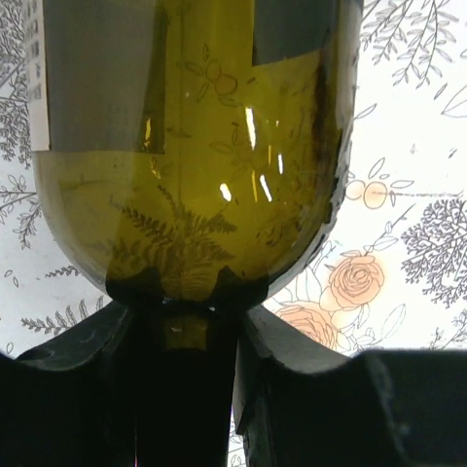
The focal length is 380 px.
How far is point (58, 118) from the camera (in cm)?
7.7
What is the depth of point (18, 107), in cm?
16.9
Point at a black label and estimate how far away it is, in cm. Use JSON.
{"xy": [291, 28], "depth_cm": 7.1}
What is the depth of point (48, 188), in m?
0.09
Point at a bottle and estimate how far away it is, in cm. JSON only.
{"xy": [192, 122], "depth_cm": 7.1}
